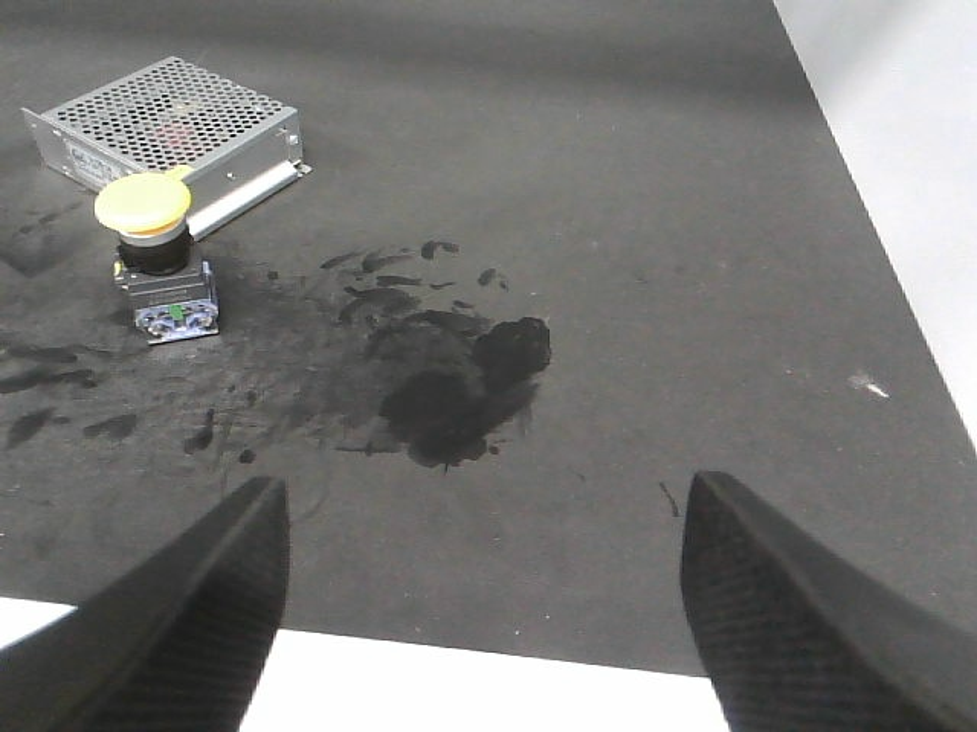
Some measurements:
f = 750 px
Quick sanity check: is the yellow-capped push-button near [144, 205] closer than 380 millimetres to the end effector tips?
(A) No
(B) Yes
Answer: (B) Yes
